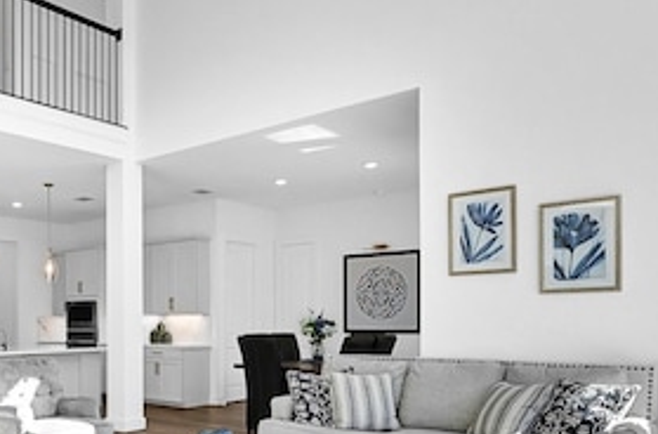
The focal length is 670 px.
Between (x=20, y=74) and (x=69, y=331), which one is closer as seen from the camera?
(x=20, y=74)

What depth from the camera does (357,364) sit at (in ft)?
16.9

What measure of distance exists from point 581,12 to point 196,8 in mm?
3314

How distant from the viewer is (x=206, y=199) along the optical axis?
8832 mm

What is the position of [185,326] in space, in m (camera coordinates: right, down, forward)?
(-1.98, 1.50, 9.04)

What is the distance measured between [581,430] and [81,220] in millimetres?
8168

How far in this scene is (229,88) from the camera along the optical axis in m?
6.33

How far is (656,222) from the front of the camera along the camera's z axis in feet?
15.6

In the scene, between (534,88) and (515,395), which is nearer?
(515,395)

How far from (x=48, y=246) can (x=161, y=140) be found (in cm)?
450

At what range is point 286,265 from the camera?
966 centimetres

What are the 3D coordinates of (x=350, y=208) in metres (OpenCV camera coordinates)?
(0.20, -0.07, 9.19)

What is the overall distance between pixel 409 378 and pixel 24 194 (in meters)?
5.62

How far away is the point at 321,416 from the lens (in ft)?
15.5

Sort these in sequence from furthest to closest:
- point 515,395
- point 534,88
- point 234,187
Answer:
point 234,187 → point 534,88 → point 515,395

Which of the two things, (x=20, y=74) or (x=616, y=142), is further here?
(x=20, y=74)

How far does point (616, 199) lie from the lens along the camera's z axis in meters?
4.86

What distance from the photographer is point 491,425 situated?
420cm

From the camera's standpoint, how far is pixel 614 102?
495 centimetres

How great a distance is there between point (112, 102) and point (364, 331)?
4.16 metres

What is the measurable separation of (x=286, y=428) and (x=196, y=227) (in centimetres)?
476

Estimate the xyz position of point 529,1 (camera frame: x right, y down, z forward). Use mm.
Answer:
(1245, -1390, 5274)

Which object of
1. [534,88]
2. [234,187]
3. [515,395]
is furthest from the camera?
[234,187]
